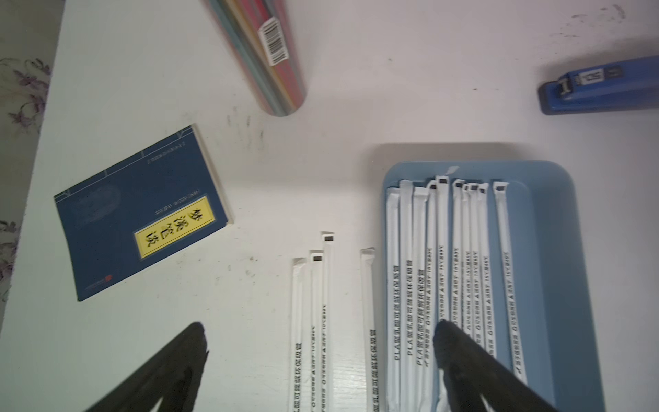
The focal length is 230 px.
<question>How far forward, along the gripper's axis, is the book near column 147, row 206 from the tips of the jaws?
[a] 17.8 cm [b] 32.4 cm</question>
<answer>a</answer>
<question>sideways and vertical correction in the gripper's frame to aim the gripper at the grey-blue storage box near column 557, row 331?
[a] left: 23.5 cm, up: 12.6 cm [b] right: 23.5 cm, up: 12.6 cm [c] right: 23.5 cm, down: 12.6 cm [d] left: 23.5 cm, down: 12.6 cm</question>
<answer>c</answer>
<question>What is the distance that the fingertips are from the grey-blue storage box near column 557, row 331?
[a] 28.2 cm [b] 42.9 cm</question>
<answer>a</answer>
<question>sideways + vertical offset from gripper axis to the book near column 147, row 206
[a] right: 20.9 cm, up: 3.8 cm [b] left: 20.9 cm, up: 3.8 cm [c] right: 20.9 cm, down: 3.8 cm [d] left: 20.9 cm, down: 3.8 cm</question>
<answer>d</answer>
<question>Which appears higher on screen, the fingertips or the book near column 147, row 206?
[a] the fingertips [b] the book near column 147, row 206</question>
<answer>b</answer>
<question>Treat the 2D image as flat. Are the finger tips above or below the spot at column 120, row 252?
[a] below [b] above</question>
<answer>a</answer>
